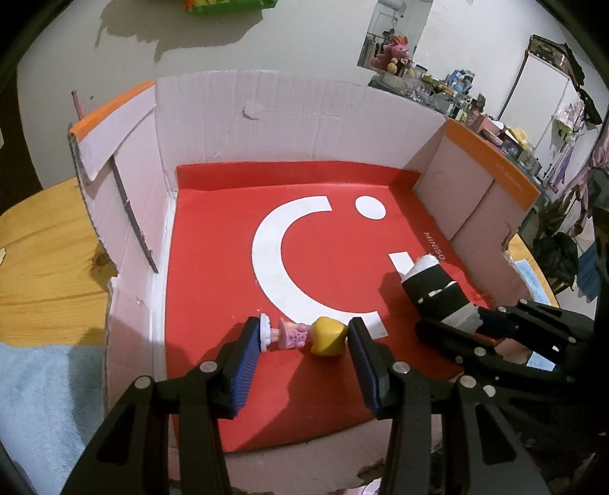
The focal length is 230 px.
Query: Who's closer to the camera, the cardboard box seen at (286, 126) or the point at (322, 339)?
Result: The point at (322, 339)
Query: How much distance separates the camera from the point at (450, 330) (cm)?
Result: ~11.9 cm
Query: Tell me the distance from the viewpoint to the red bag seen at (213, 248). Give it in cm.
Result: ~15.5 cm
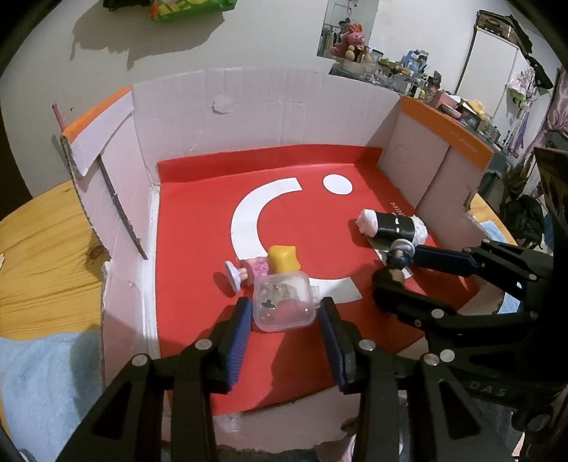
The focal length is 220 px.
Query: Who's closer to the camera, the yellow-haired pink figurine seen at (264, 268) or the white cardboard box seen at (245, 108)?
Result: The yellow-haired pink figurine
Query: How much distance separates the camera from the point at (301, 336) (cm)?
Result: ~11.7 cm
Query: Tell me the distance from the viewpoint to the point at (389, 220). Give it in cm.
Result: ~16.5 cm
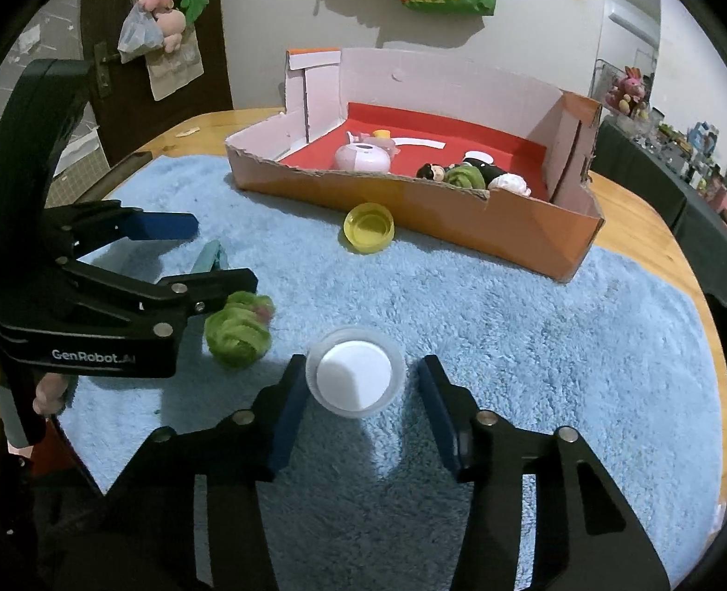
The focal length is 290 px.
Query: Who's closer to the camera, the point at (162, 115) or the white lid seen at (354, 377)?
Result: The white lid seen at (354, 377)
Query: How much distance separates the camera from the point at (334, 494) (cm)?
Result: ~8.8 cm
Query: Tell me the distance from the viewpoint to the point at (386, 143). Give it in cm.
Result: ~24.1 cm
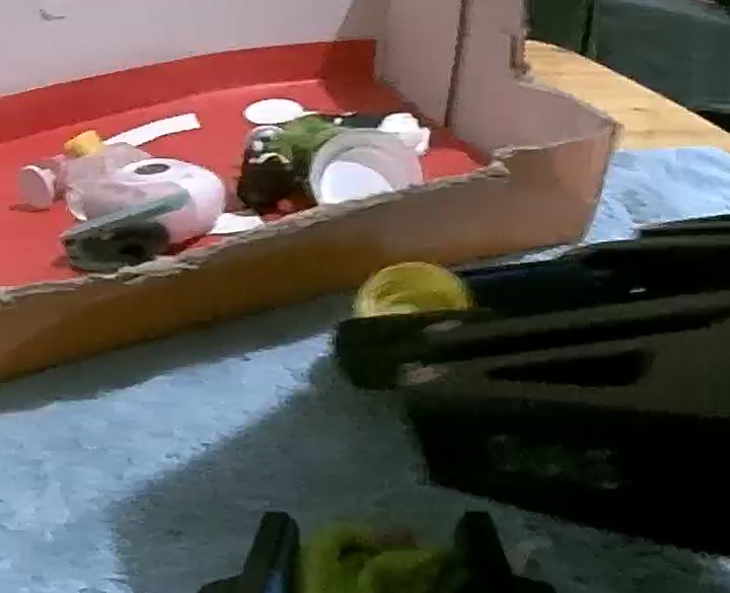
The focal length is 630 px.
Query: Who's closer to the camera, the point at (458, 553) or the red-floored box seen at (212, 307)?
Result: The point at (458, 553)
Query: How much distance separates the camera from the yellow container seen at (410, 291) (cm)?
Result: ~17.0 cm
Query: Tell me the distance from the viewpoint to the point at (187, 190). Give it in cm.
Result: ~20.5 cm
